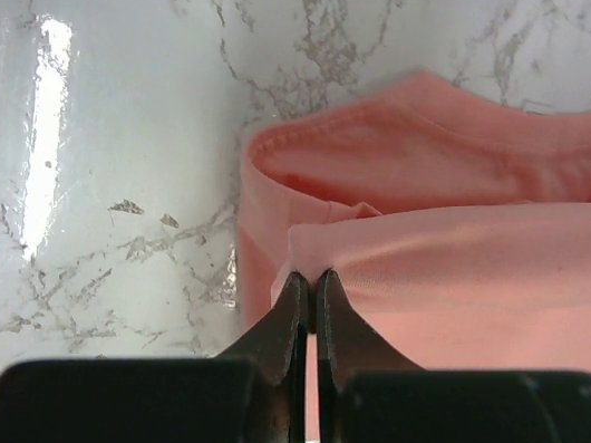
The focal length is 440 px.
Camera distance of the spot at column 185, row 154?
8.0 in

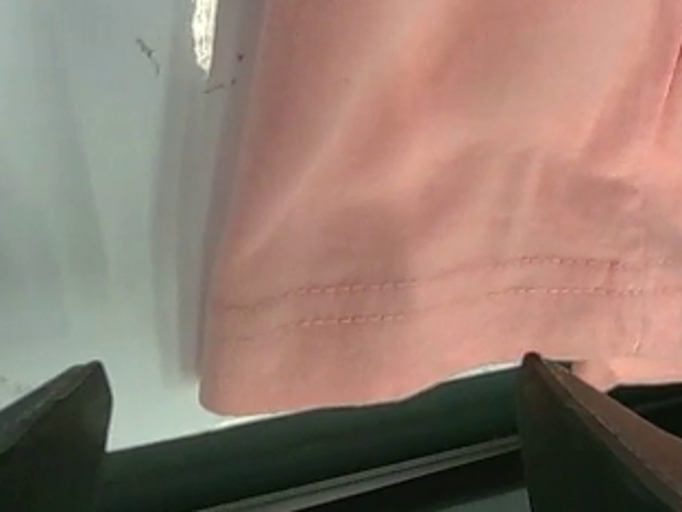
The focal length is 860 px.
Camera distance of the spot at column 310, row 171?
6.3 in

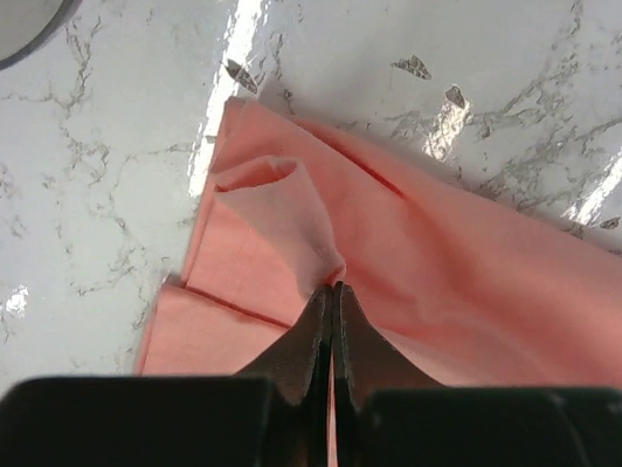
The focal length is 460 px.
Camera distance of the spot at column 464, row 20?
6.2 in

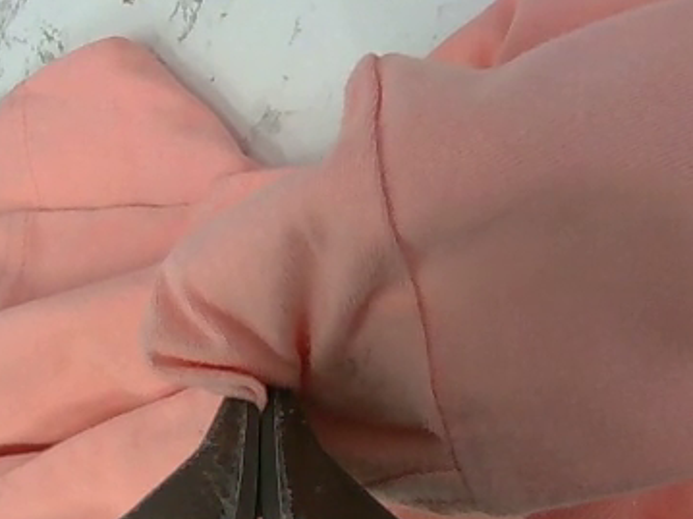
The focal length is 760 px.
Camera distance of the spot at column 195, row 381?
5.4 in

